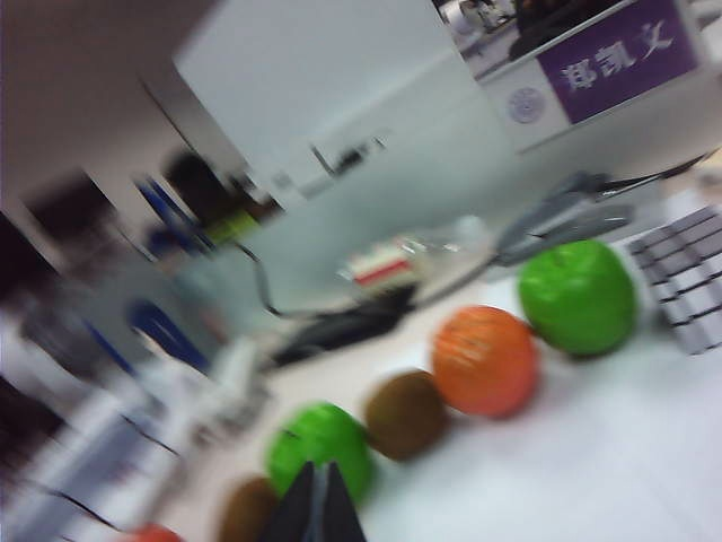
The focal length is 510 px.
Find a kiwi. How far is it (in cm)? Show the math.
Pixel: (407, 417)
Endpoints: (387, 382), (420, 452)
Apparent size = √((420 − 387)² + (452 − 382)²) = 77 px
True size ≈ 5.7 cm
Depth = focal length × true size ÷ apparent size = 510 × 5.7 ÷ 77 = 37.8 cm
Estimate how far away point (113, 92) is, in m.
4.75
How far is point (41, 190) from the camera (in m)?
4.04
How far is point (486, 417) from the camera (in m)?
0.39
